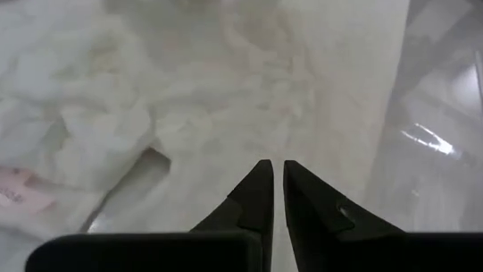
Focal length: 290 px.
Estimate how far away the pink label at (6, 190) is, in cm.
12.5
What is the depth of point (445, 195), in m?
0.228
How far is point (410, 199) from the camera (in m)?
0.213
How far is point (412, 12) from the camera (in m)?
0.391
